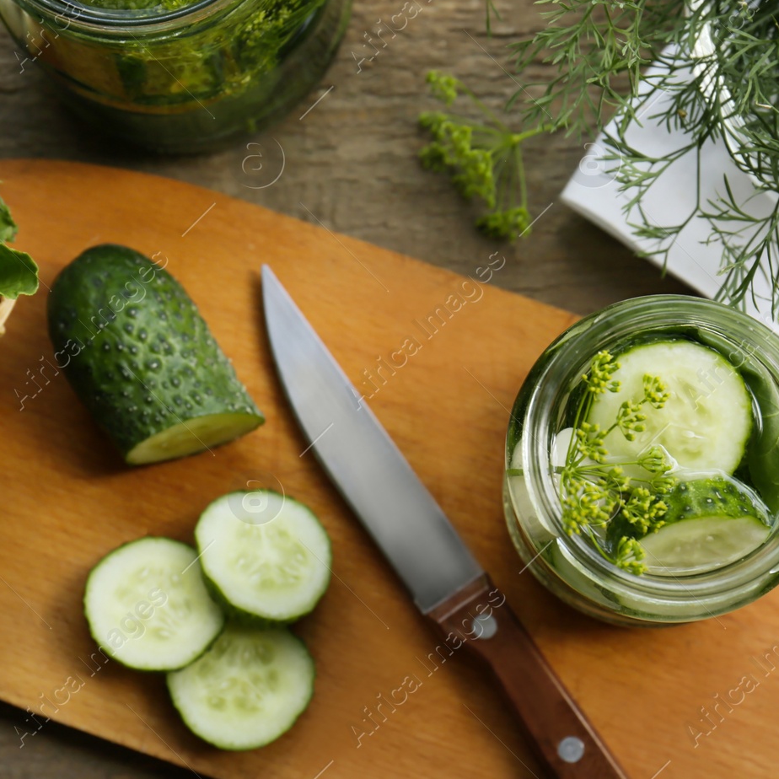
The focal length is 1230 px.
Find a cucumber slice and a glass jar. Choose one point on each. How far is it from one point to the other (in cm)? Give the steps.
Cucumber slice: at (687, 408), depth ~ 31.9 cm
Glass jar: at (680, 583), depth ~ 31.7 cm
Offset across the image ~ 4.5 cm
Depth offset = 31.9 - 31.7 = 0.2 cm
Straight-line distance = sqrt(offset across the image**2 + depth offset**2) = sqrt(4.5**2 + 0.2**2) = 4.5 cm
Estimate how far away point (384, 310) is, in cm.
39.8
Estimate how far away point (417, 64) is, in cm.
41.6
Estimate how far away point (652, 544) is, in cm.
31.8
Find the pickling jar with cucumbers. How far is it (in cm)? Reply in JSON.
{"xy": [668, 462], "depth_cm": 31.3}
